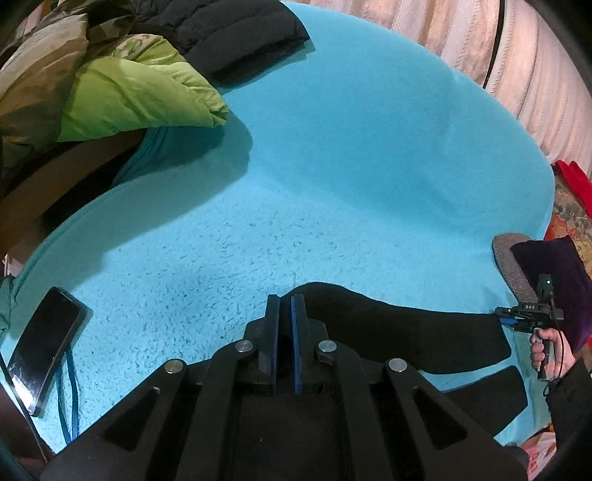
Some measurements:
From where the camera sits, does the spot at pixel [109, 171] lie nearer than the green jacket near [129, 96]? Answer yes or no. no
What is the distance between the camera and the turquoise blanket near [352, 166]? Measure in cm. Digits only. 48.3
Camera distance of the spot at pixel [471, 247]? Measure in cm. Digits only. 53.4
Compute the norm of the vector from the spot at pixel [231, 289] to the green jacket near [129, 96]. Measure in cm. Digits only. 31.7
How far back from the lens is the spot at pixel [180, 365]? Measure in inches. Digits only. 2.5
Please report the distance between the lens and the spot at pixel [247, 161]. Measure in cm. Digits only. 49.6
